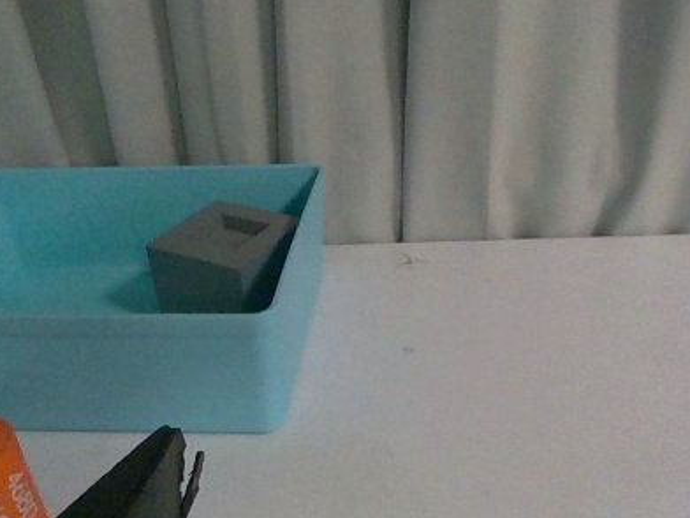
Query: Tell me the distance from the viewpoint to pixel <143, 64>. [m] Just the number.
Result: 0.613
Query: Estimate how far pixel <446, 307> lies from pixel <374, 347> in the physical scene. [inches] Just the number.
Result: 3.3
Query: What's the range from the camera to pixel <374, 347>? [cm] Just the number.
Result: 55.7
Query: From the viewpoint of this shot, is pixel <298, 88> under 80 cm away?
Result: yep
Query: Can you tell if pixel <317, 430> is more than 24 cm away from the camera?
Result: yep
